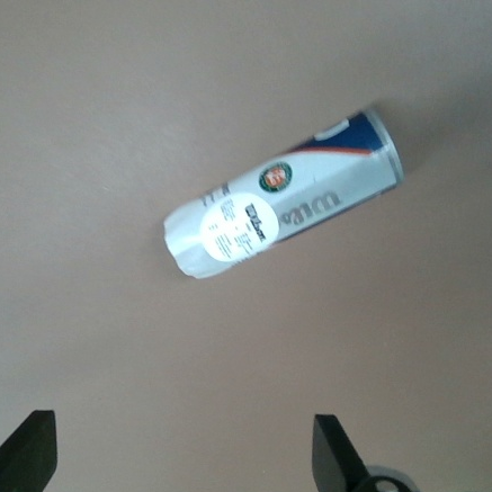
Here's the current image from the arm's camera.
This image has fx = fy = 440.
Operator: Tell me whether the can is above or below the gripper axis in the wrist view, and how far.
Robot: That's 9.8 centimeters up, gripper frame.
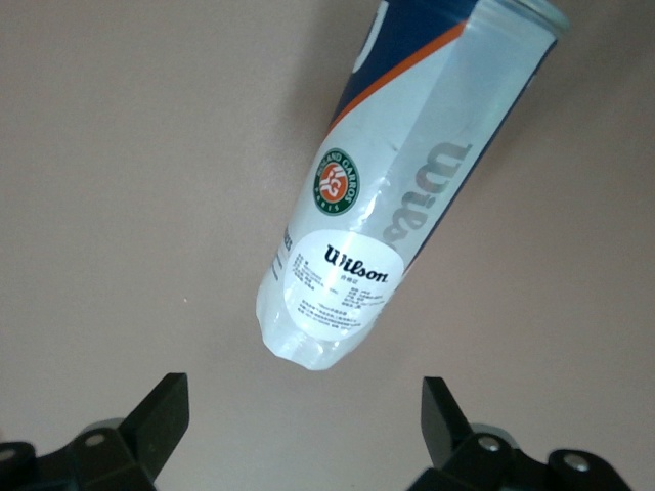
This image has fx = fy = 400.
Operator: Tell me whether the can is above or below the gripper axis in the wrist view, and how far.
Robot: That's 8.1 centimeters up, gripper frame.
